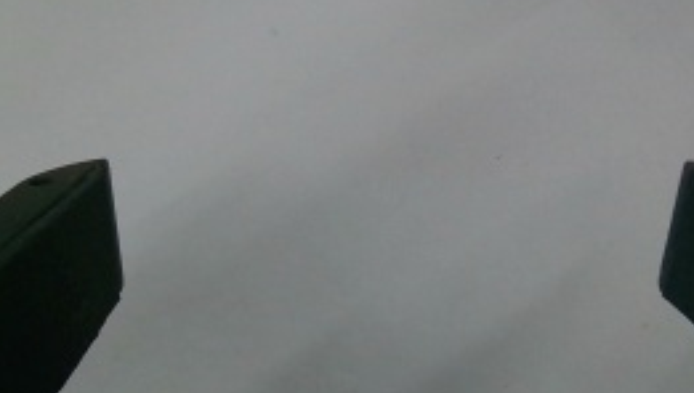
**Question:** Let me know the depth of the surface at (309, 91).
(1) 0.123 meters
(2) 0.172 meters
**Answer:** 2

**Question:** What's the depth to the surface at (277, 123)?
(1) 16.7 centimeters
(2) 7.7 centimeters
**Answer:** 1

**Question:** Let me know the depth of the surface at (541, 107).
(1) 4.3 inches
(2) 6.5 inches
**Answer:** 2

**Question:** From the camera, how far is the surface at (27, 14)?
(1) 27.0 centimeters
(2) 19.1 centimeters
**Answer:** 2

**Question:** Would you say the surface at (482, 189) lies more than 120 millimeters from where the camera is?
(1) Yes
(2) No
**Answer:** 1

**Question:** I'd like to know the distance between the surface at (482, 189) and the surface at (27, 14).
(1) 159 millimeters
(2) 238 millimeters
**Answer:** 1

